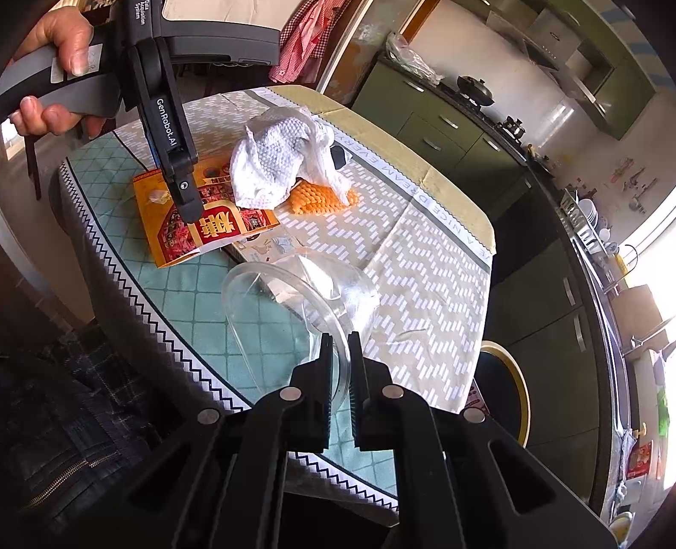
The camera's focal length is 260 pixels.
Depth of the point at (528, 129) from the viewer?

The scene depth at the point at (528, 129) is 1530 mm.

What depth would a depth sensor at the camera report for the point at (256, 112)?

The point at (256, 112) sits 382 mm from the camera.

From the camera's point of view, is the point at (458, 243) or the point at (380, 313) farther away?

Comparing how far the point at (380, 313) and the point at (458, 243) are from the camera, the farther is the point at (458, 243).

Give an estimate of the distance between the point at (528, 129) and the point at (458, 243).

Measured in 3D, the distance from the point at (528, 129) to the point at (458, 243) is 2176 mm.

please estimate depth for the point at (134, 197)

The distance between the lens and the point at (134, 197) is 207 mm.

